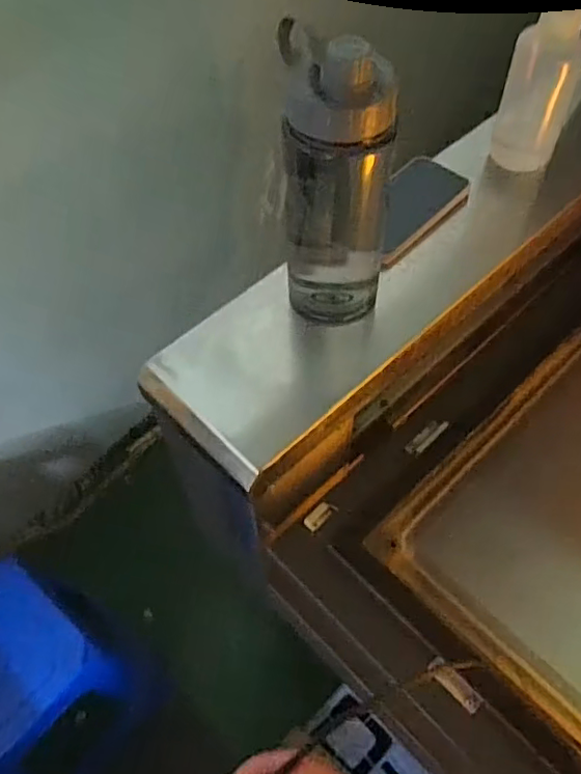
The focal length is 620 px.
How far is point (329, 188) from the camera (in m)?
0.489
